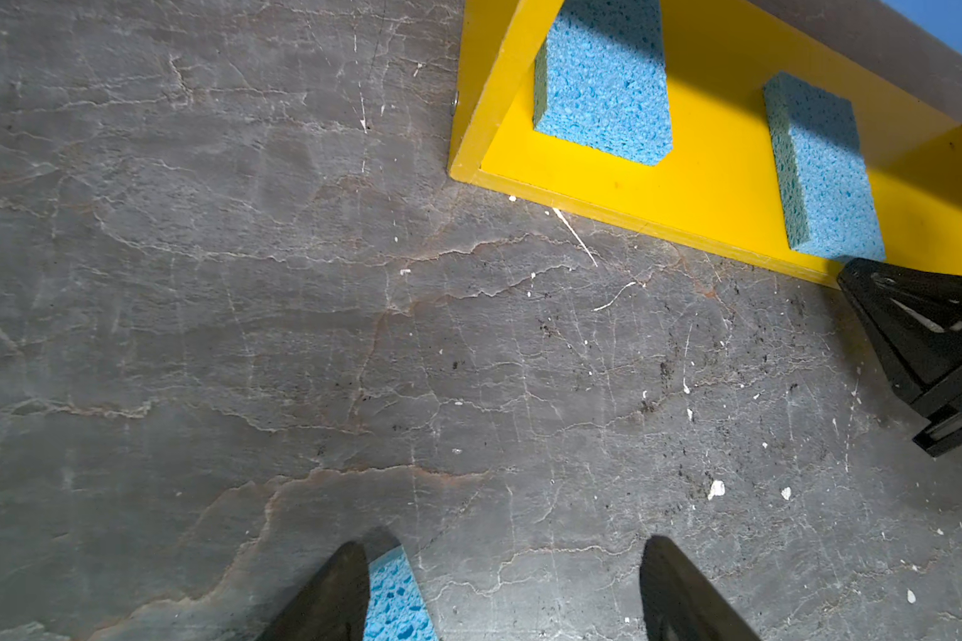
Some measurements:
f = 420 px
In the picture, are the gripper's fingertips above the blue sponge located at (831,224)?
no
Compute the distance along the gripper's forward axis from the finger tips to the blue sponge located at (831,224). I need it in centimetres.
20.5 centimetres
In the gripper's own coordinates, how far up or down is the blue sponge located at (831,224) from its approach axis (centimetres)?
2.5 centimetres up
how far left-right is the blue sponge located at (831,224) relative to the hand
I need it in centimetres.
20.7 centimetres to the right
